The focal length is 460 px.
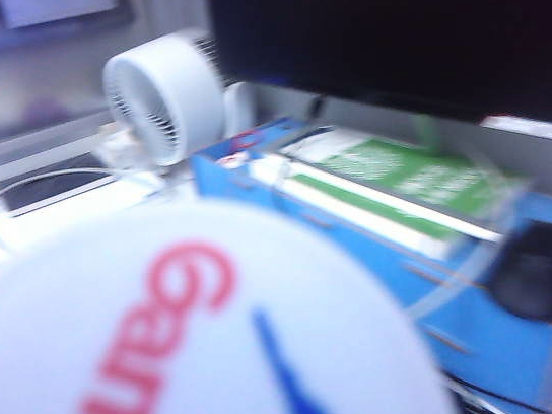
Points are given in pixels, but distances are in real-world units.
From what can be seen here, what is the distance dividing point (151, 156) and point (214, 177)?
0.229 m

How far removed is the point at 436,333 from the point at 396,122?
288 millimetres

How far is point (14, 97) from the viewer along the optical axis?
768mm

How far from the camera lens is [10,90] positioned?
2.497 ft

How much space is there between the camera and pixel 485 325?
384 mm

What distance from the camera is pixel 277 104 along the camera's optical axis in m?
0.771

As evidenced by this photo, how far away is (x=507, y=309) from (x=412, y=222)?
118mm

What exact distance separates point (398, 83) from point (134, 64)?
414 millimetres

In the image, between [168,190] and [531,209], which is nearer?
[531,209]

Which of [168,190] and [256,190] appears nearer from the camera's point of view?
[256,190]

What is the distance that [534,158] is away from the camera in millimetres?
512

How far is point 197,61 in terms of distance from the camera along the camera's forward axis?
71.9cm

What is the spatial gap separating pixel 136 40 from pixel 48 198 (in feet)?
1.139

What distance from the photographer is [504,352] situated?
38.0 cm

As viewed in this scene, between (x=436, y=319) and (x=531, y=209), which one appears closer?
(x=436, y=319)

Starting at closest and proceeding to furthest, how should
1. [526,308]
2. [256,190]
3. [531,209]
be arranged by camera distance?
[526,308] < [531,209] < [256,190]

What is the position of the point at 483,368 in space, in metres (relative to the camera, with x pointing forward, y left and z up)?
(0.404, -0.178, -0.139)

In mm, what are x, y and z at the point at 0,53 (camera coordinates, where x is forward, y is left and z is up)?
(732, 442, 247)

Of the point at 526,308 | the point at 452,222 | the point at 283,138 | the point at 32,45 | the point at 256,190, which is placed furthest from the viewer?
the point at 32,45

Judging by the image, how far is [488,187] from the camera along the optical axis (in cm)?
49.7

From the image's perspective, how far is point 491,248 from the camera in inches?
15.62

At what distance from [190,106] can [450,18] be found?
40.6cm

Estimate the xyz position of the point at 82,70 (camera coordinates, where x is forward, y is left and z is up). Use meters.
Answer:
(0.824, 0.348, 0.246)
